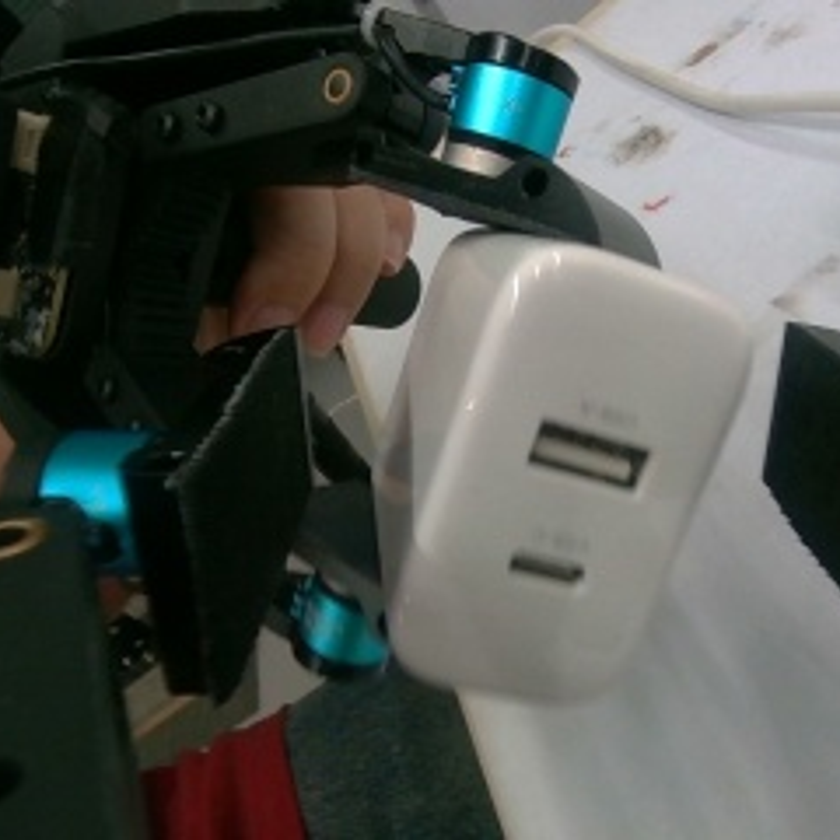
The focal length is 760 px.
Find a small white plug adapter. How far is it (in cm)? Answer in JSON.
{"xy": [575, 372], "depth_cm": 8.0}
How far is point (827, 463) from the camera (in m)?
0.097
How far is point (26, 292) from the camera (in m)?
0.139
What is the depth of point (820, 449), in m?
0.099
